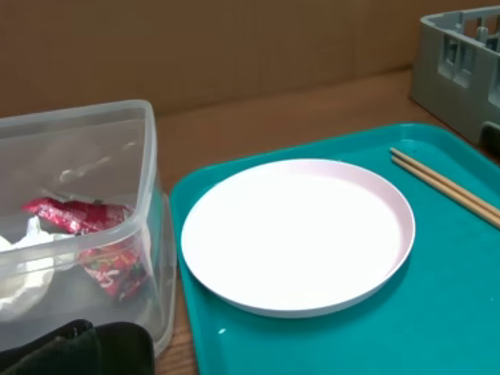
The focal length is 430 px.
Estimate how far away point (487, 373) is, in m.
0.26
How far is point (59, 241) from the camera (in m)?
0.22
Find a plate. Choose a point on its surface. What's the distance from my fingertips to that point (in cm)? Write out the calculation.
Where the fingertips would meet: pixel (304, 344), depth ~ 9.5 cm
Plate: pixel (297, 238), depth ~ 36.0 cm
Ahead = object depth - fingertip depth = 36.0 - 9.5 = 26.5 cm
Right of the fingertips ~ -0.8 cm
Down from the fingertips ~ 0.5 cm
Straight-line distance = sqrt(ahead**2 + right**2 + down**2) = sqrt(26.5**2 + (-0.8)**2 + 0.5**2) = 26.5 cm
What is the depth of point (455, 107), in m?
0.51
